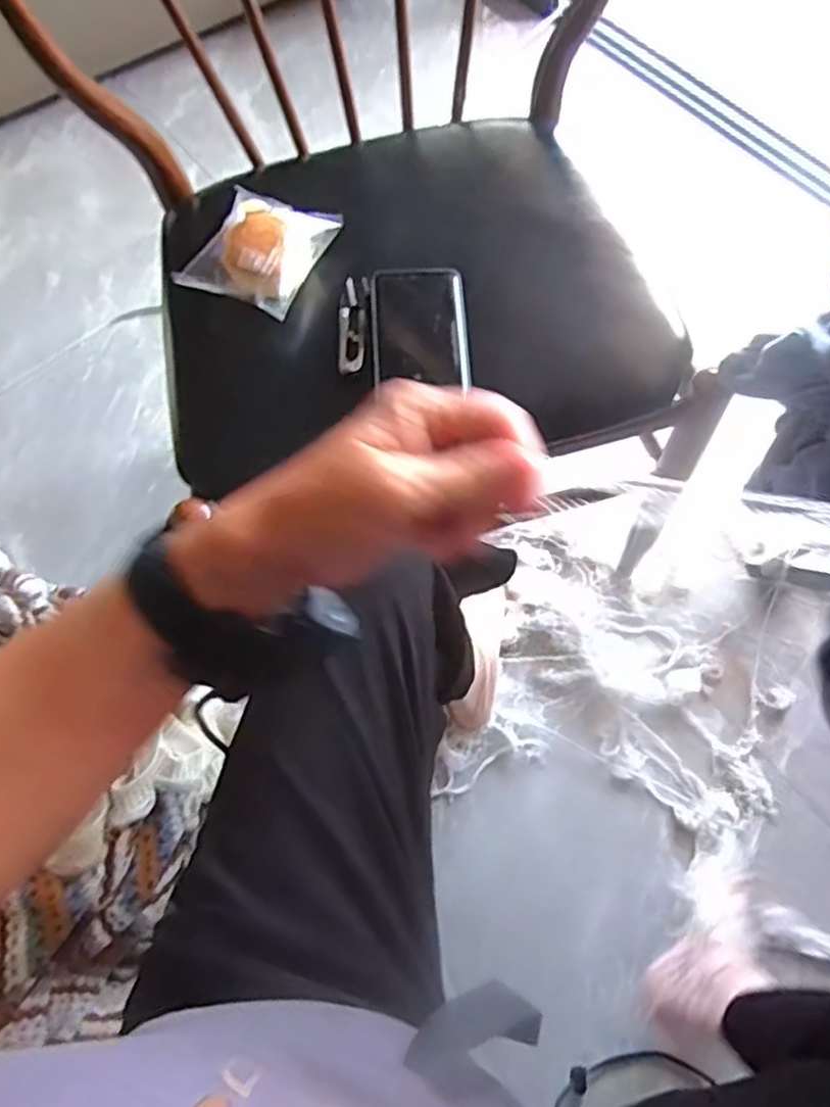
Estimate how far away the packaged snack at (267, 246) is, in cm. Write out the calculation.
Edge pixels: (171, 279), (341, 217)
Real size parallel to the image plane: about 15.5 cm
Apparent size = sqrt((341 - 171)^2 + (279 - 217)^2) = 181 px
Focal length: about 710 px
Depth = focal length * real size / apparent size = 710 * 15.5 / 181 = 60.8 cm
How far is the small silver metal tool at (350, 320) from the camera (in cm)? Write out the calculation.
Edge pixels: (351, 276), (350, 374)
Real size parallel to the image plane: about 8.4 cm
Apparent size = sqrt((351 - 350)^2 + (374 - 276)^2) = 98 px
Depth = focal length * real size / apparent size = 710 * 8.4 / 98 = 60.9 cm
